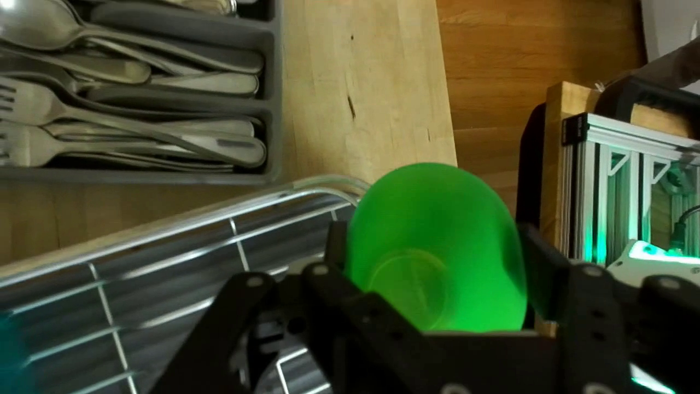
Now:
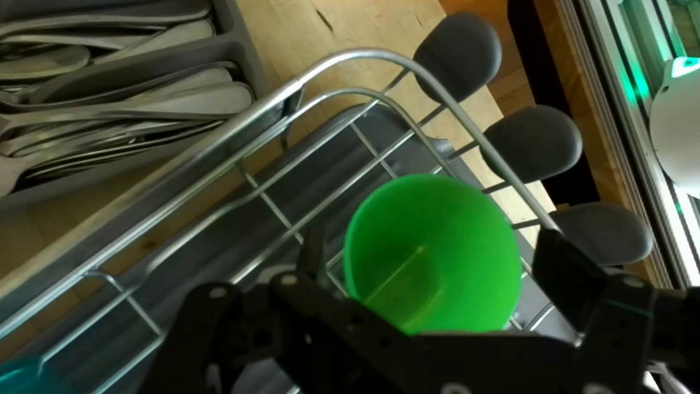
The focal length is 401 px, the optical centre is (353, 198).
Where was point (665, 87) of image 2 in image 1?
[620, 262]
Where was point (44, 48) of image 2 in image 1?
[117, 55]
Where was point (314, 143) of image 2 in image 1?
[296, 214]
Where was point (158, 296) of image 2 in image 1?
[121, 292]
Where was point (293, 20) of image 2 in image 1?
[327, 98]
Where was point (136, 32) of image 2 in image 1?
[196, 66]
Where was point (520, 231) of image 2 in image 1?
hidden
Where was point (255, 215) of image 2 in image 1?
[225, 254]
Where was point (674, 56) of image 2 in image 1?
[639, 237]
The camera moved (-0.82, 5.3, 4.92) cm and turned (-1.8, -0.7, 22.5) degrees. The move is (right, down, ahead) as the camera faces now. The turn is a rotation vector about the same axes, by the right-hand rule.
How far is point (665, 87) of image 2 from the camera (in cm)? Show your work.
Match in image 1: (620, 262)
Lens distortion: small
Without the rotation = (620, 262) rotated by (1.8, 0.7, -22.5) degrees = (629, 141)
Disparity in y = 141 - 87 = 54 px
Pixels from centre = 141 - 198 = -57 px
Depth = (focal length * move down - pixels from centre * move ahead) / disparity = (401 * 5.3 - (-57) * 4.92) / 54 = (2125.3 - (-280.44)) / 54 = 2405.74 / 54 = 44.6 cm
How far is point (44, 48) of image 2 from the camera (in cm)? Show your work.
Match in image 1: (117, 55)
Lens distortion: small
Without the rotation = (117, 55) rotated by (1.8, 0.7, -22.5) degrees = (83, 143)
Disparity in y = 143 - 48 = 95 px
Pixels from centre = 143 - 198 = -55 px
Depth = (focal length * move down - pixels from centre * move ahead) / disparity = (401 * 5.3 - (-55) * 4.92) / 95 = (2125.3 - (-270.6)) / 95 = 2395.9 / 95 = 25.2 cm
